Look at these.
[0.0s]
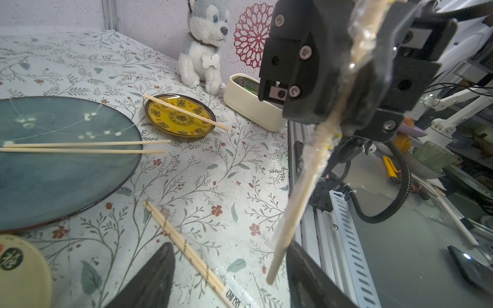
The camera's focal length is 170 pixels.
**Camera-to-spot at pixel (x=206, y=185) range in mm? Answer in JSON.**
{"answer_mm": 281}

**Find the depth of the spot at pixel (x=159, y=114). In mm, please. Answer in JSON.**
{"answer_mm": 372}

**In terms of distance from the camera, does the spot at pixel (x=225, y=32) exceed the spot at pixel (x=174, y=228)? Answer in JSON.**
{"answer": true}

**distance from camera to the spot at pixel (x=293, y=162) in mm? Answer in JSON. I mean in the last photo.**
{"answer_mm": 412}

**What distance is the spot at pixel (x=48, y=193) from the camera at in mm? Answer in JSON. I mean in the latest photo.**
{"answer_mm": 187}

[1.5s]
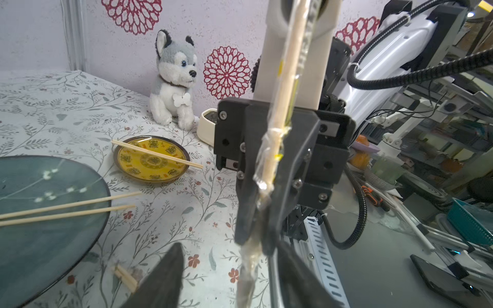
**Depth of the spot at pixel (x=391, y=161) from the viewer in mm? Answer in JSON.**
{"answer_mm": 638}

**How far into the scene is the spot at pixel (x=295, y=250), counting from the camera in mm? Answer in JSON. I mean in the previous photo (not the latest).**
{"answer_mm": 80}

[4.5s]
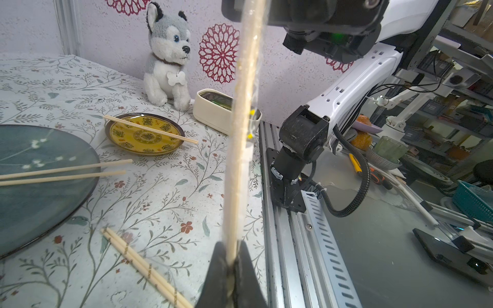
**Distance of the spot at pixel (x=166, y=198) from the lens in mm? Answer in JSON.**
{"answer_mm": 268}

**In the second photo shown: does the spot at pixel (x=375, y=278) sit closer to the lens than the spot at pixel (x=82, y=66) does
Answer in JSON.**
{"answer": true}

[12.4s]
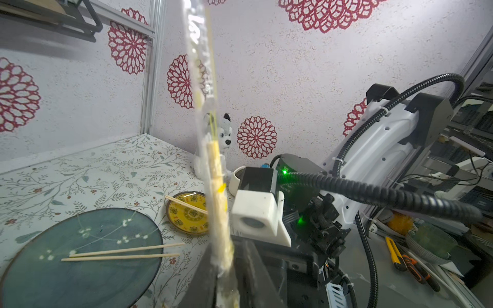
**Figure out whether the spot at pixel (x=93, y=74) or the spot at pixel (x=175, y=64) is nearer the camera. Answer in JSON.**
{"answer": "spot at pixel (x=93, y=74)"}

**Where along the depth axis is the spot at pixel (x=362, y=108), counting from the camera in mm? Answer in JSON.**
{"answer_mm": 583}

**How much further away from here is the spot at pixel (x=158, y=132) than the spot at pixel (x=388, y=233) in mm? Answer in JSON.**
{"answer_mm": 198}

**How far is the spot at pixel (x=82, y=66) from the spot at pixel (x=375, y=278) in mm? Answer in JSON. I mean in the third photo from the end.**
{"answer_mm": 1040}

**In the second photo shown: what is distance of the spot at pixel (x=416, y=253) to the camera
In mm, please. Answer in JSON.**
{"answer_mm": 439}

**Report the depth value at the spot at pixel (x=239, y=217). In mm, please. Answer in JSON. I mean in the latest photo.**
{"answer_mm": 123}

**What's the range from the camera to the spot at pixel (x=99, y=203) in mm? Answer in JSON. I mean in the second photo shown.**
{"answer_mm": 252}

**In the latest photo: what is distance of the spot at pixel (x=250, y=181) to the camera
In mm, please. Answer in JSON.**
{"answer_mm": 136}

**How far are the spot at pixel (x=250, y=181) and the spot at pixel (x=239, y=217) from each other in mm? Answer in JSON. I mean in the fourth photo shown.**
{"answer_mm": 27}

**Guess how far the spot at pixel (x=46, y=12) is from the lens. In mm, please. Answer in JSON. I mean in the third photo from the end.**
{"answer_mm": 504}

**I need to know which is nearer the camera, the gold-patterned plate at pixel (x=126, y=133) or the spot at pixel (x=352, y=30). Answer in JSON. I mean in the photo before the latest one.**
{"answer": "spot at pixel (x=352, y=30)"}

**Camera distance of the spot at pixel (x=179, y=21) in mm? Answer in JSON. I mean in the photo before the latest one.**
{"answer_mm": 431}

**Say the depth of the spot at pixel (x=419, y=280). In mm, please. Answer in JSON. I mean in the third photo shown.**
{"answer_mm": 304}

